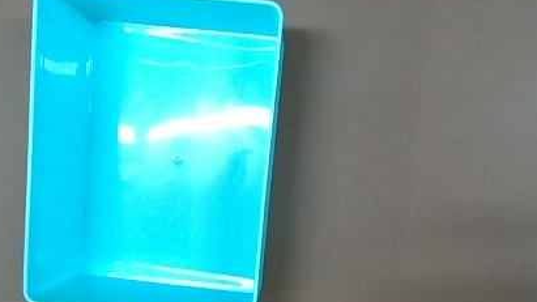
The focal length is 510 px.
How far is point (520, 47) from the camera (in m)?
0.567
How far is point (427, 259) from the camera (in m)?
0.600
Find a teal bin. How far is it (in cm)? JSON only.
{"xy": [146, 165], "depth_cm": 59.8}
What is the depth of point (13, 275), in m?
0.620
